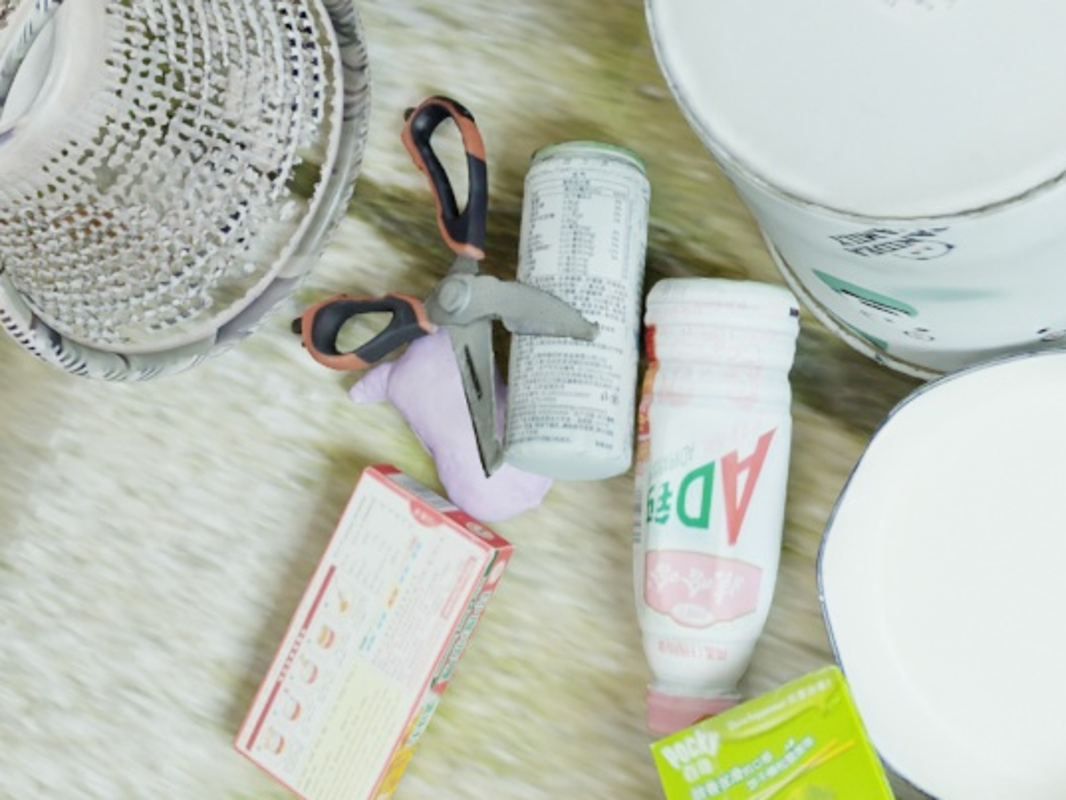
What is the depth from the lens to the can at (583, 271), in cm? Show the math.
Opposite edges: (587, 142), (566, 480)
True size across the line of sight: about 15.2 cm
Apparent size = sqrt((587 - 566)^2 + (480 - 142)^2) = 339 px
Focal length: about 1820 px
Depth = focal length * true size / apparent size = 1820 * 15.2 / 339 = 81.6 cm
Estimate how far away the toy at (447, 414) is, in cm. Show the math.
Opposite edges: (397, 356), (512, 518)
True size across the line of sight: about 9.3 cm
Apparent size = sqrt((512 - 397)^2 + (518 - 356)^2) = 199 px
Depth = focal length * true size / apparent size = 1820 * 9.3 / 199 = 85.1 cm
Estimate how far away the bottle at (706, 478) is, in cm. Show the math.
Opposite edges: (721, 278), (692, 724)
True size across the line of sight: about 19.5 cm
Apparent size = sqrt((721 - 692)^2 + (724 - 278)^2) = 447 px
Depth = focal length * true size / apparent size = 1820 * 19.5 / 447 = 79.4 cm
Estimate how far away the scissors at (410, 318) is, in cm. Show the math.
Opposite edges: (475, 121), (313, 360)
True size across the line of sight: about 13.3 cm
Apparent size = sqrt((475 - 313)^2 + (360 - 121)^2) = 289 px
Depth = focal length * true size / apparent size = 1820 * 13.3 / 289 = 83.8 cm
